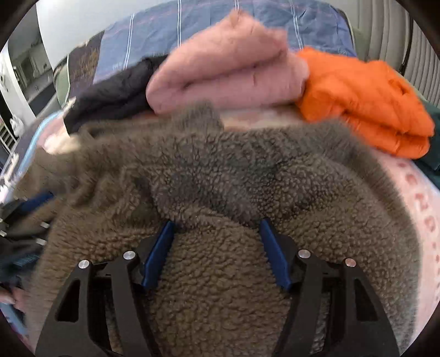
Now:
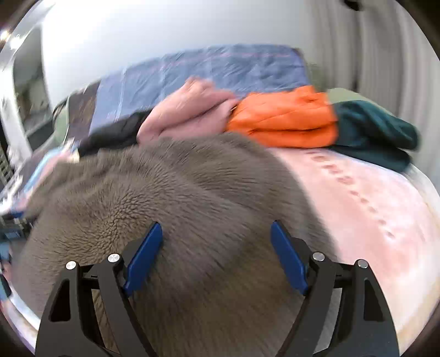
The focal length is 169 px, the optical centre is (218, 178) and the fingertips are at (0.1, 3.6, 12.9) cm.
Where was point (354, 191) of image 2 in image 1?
[434, 242]
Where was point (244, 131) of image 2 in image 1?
[336, 111]
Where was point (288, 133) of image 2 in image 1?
[384, 129]
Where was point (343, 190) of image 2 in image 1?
[428, 240]
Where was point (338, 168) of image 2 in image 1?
[424, 200]
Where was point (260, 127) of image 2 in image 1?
[358, 112]
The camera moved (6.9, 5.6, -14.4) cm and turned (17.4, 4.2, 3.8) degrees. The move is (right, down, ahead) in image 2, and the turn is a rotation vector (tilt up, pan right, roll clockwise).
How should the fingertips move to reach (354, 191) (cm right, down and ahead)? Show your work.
In image 1: (434, 242)
Lens distortion: too large to triangulate
Depth by eye: about 18.9 cm
Right of the camera: about 20.3 cm
Down from the camera: about 1.9 cm
Offset = (right, down, depth) - fingertips = (20.3, 1.9, 18.9) - (0.1, 3.6, 12.9) = (20.2, -1.7, 6.0) cm
Would closing now pinch that exact spot? no
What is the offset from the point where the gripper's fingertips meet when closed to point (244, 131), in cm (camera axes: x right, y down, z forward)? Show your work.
In image 1: (336, 111)
Lens distortion: too large to triangulate
Depth by eye: about 32.7 cm
Right of the camera: about 5.2 cm
Down from the camera: about -9.5 cm
Offset = (right, down, depth) - fingertips = (5.2, -9.5, 32.7) - (0.1, 3.6, 12.9) = (5.1, -13.1, 19.8) cm
Would closing now pinch that exact spot? no
